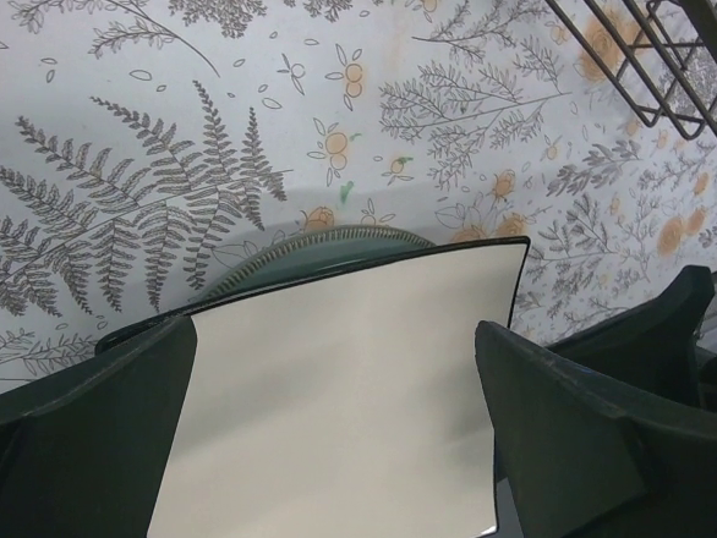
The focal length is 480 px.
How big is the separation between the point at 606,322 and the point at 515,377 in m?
0.392

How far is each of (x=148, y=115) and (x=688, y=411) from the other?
214 millimetres

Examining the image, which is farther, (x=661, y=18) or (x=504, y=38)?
(x=661, y=18)

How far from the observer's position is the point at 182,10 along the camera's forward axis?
201mm

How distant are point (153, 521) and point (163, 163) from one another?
0.526 feet

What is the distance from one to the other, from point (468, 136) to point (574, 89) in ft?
0.318

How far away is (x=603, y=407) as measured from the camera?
0.081 m

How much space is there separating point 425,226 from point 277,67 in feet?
0.436

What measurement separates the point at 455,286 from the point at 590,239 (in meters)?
0.207

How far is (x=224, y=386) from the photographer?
20.1 centimetres

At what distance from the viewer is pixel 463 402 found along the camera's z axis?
0.294m

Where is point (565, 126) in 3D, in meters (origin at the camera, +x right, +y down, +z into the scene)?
(0.146, -0.100, 0.343)

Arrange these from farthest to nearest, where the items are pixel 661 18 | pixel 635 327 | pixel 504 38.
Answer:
pixel 661 18 > pixel 504 38 > pixel 635 327

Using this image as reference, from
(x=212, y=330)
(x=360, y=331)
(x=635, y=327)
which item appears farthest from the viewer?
(x=635, y=327)

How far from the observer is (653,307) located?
0.874 ft

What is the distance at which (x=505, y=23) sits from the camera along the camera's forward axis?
289mm

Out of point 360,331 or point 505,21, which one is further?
point 505,21

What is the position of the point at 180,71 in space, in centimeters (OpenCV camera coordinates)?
(-7.8, -8.7, 20.7)

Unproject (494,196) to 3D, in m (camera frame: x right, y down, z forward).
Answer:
(0.092, -0.049, 0.330)

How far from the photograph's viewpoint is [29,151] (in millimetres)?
188

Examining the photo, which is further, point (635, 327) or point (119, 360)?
point (635, 327)

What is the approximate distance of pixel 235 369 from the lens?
0.201m

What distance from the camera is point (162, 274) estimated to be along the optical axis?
232 mm
